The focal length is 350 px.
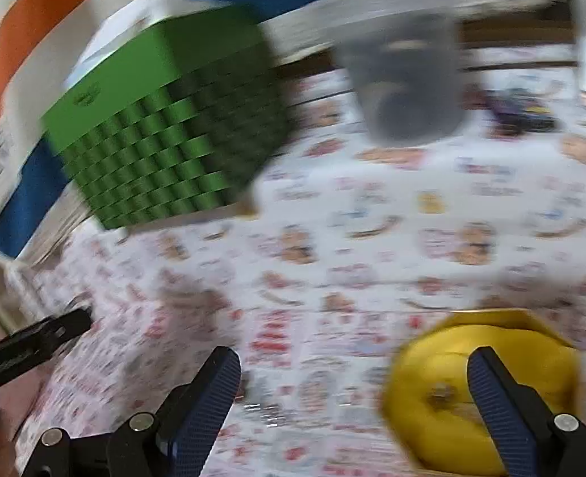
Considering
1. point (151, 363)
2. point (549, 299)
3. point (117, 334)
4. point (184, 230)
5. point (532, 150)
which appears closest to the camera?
point (532, 150)

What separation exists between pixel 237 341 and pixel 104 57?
11.05 inches

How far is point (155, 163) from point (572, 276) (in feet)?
1.04

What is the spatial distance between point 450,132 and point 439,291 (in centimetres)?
12.2

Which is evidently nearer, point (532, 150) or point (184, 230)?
point (532, 150)

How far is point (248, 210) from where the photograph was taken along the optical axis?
0.27 meters

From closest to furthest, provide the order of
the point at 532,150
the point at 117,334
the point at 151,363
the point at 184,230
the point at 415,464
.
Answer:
the point at 415,464 → the point at 532,150 → the point at 184,230 → the point at 151,363 → the point at 117,334

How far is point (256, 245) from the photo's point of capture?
28.7 cm

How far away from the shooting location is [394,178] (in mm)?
210

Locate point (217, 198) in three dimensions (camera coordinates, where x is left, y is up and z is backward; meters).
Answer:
(0.053, 0.028, -0.239)

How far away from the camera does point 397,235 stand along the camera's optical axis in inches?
9.25

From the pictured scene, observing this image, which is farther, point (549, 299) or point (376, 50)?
point (549, 299)

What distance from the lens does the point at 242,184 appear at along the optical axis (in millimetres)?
245

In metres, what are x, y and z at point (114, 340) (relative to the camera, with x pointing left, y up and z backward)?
(0.247, -0.131, -0.414)

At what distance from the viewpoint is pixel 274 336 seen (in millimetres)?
311

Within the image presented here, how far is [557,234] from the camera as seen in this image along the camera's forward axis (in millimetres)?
185

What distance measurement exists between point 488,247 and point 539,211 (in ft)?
0.15

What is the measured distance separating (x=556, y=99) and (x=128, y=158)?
0.34 metres

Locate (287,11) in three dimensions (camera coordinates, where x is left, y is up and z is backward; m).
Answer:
(0.014, 0.196, -0.256)

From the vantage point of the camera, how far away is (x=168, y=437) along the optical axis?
6.9 cm

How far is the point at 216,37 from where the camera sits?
0.22m

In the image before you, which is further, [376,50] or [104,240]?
[104,240]

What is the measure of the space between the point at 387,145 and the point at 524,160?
0.301 ft
